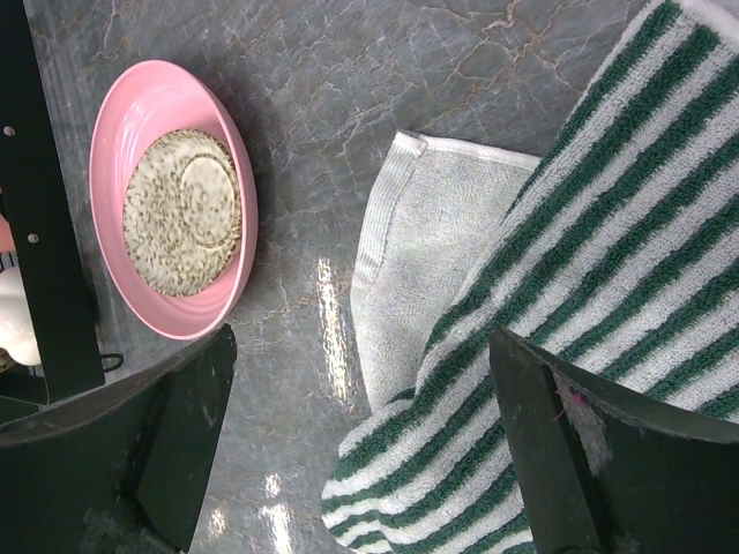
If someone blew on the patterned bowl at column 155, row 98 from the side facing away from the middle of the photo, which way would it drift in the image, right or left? right
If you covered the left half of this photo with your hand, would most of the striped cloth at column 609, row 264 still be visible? yes
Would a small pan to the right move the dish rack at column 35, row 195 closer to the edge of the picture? yes
